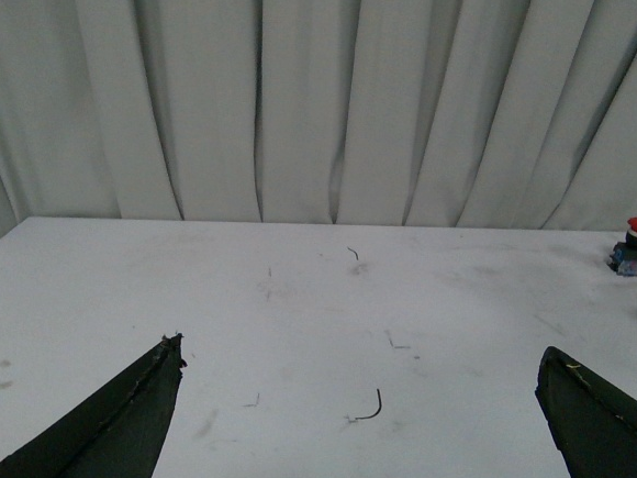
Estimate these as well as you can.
[request] Estimate, in the real 3D scene, the distance from the surface at (x=103, y=142) to the surface at (x=215, y=140). In millimetres, please. A rough figure will do.
[reply] 156
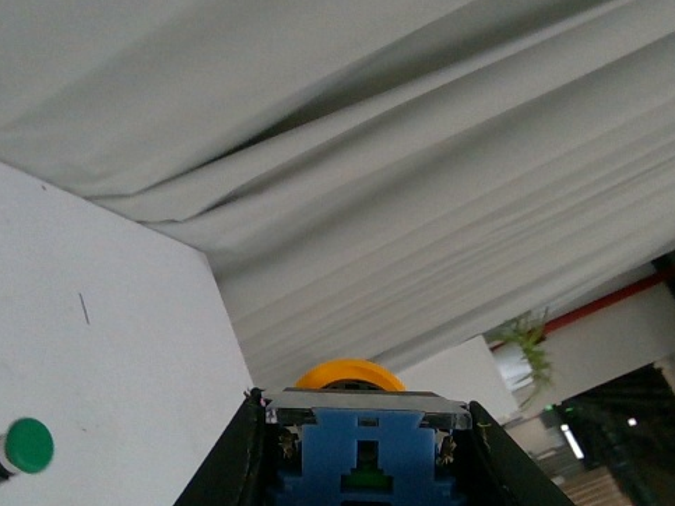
[request] Estimate, in the real 3D scene, the distance from the surface at (x=533, y=78) to the surface at (x=534, y=3). In millimetres, please. A rough figure will do.
[reply] 122
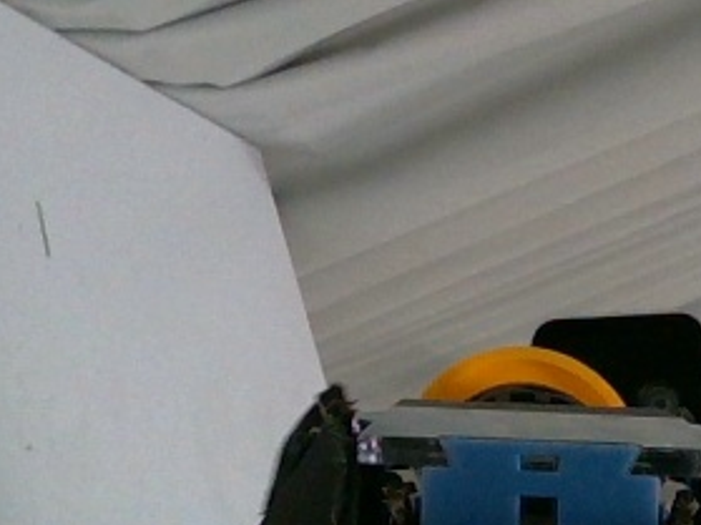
[request] Estimate, in the real 3D scene, the distance from the surface at (x=692, y=483) to the surface at (x=104, y=94). In millimetres, please. A rough figure will do.
[reply] 710
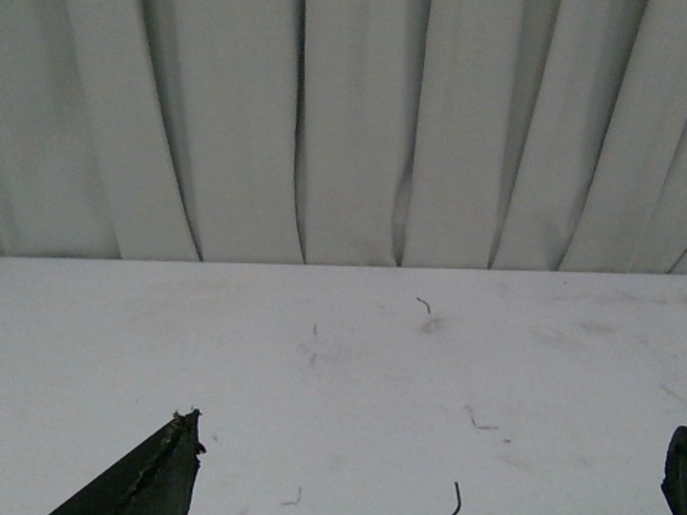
[request] Estimate, in the real 3D scene, the distance from the surface at (x=347, y=84) to the surface at (x=407, y=174). In millimetres, please. A rough figure will do.
[reply] 116
